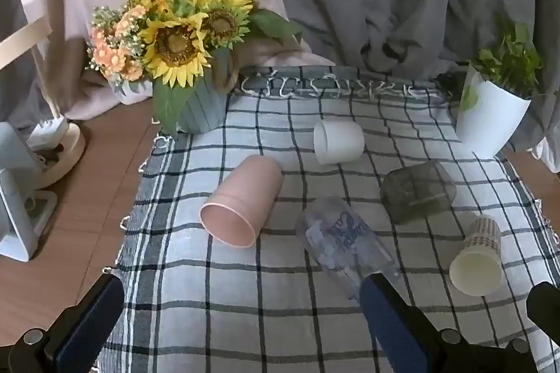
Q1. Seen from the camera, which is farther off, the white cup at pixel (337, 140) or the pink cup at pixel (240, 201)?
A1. The white cup

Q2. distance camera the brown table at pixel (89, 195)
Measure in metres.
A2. Approximately 0.437 m

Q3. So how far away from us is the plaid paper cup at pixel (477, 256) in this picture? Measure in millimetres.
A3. Approximately 246 mm

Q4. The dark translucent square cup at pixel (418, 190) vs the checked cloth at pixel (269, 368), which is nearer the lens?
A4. The checked cloth

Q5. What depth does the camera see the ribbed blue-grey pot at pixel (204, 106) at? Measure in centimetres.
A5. Approximately 45.5 cm

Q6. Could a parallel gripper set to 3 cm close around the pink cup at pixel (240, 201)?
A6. No

